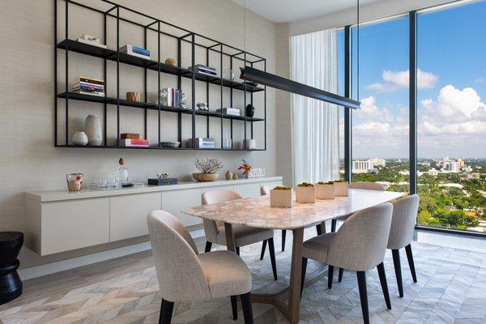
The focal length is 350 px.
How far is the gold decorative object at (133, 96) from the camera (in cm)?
382.2
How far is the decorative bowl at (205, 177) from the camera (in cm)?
444.5
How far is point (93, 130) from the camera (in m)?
3.46
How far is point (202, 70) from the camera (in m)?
4.52
